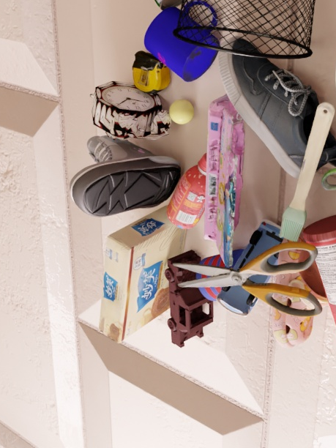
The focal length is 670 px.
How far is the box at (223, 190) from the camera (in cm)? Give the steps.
Opposite edges: (227, 97), (220, 254)
Physical span parallel to the image plane ≈ 23.6 cm
Apparent span = √((227 − 220)² + (254 − 97)²) = 157 px
Distance from the camera = focal length × physical span ÷ apparent span = 670 × 23.6 ÷ 157 = 100.7 cm
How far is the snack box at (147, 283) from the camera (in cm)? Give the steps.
Opposite edges: (165, 207), (117, 341)
Physical span parallel to the image plane ≈ 25.1 cm
Apparent span = √((165 − 117)² + (341 − 207)²) = 142 px
Distance from the camera = focal length × physical span ÷ apparent span = 670 × 25.1 ÷ 142 = 118.4 cm
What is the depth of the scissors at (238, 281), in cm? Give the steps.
Opposite edges: (172, 265), (317, 252)
Physical span parallel to the image plane ≈ 20.7 cm
Apparent span = √((317 − 172)² + (265 − 252)²) = 146 px
Distance from the camera = focal length × physical span ÷ apparent span = 670 × 20.7 ÷ 146 = 95.0 cm
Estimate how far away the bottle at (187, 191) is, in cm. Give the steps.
Opposite edges: (199, 159), (193, 226)
Physical span parallel to the image plane ≈ 11.0 cm
Apparent span = √((199 − 193)² + (226 − 159)²) = 67 px
Distance from the camera = focal length × physical span ÷ apparent span = 670 × 11.0 ÷ 67 = 110.0 cm
